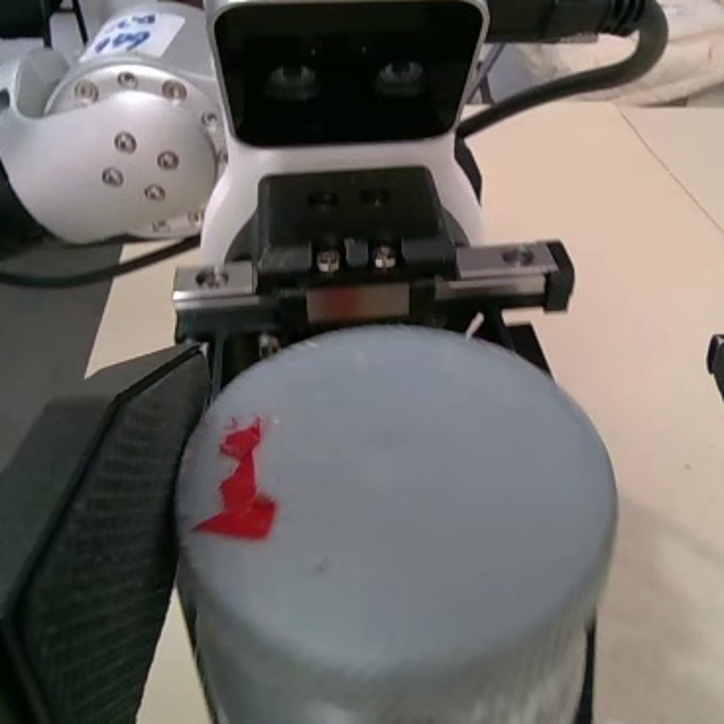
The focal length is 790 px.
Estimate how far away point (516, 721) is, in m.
0.077
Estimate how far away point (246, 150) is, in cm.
15.0
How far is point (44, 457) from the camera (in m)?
0.067
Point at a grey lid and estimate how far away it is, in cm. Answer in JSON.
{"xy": [437, 477], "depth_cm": 8.5}
